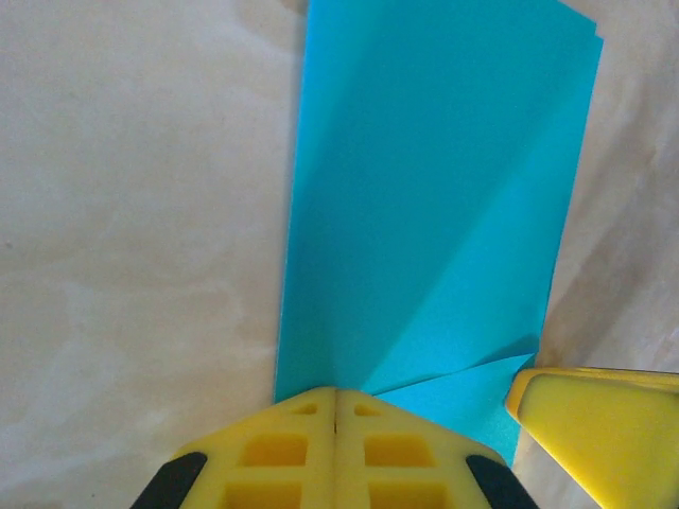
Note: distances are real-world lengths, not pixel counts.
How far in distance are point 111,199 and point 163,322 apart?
2.2 cm

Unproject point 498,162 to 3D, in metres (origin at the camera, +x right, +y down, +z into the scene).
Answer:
(0.043, -0.025, 0.108)

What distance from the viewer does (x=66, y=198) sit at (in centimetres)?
5.9

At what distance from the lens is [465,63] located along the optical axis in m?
0.094

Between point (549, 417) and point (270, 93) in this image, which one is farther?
point (549, 417)

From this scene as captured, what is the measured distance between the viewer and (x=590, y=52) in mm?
120

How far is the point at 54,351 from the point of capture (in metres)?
0.062

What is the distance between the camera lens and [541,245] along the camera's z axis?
128 millimetres

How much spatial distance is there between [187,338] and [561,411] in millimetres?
98

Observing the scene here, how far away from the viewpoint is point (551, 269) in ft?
0.439

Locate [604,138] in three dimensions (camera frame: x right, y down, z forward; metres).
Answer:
(0.089, -0.039, 0.135)

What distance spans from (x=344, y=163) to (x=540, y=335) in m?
0.100

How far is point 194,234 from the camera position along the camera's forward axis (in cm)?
7.0

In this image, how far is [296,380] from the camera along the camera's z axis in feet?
0.288

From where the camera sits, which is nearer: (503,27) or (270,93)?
(270,93)

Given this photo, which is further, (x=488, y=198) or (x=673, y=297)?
(x=673, y=297)

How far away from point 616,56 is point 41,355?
0.548 ft
